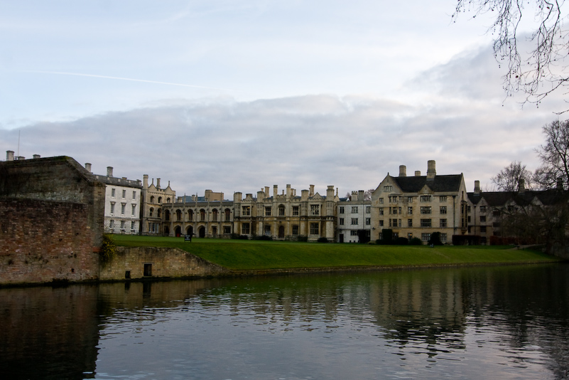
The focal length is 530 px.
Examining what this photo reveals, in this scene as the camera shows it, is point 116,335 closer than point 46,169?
Yes

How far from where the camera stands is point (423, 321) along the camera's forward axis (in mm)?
19938

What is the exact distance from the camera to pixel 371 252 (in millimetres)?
55031

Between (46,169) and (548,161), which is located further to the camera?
(548,161)

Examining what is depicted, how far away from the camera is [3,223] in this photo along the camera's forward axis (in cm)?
2778

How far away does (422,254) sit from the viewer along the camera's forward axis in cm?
6016

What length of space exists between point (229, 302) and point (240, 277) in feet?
41.8

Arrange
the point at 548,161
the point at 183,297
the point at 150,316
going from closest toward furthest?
the point at 150,316, the point at 183,297, the point at 548,161

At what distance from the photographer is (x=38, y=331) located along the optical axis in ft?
53.3

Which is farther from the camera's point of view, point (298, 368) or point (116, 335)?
point (116, 335)

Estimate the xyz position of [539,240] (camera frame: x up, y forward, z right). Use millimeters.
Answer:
(-7406, 77938, 37188)

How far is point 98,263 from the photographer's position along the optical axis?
3170 cm

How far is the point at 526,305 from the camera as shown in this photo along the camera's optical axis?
25.0 meters

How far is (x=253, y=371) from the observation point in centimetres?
1249

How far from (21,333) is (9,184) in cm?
2244

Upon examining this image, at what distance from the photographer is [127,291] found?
27688 mm

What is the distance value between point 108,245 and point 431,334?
21257 millimetres

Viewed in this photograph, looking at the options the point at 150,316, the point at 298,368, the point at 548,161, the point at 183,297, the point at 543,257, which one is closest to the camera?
the point at 298,368

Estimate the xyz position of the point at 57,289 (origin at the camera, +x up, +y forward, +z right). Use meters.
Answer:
(-5.15, 27.75, -11.80)

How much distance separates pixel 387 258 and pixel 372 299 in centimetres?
2907

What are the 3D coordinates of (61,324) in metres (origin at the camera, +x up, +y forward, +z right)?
(-4.38, 17.41, -7.26)

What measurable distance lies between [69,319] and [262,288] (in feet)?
42.9

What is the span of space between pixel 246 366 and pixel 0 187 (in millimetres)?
29414
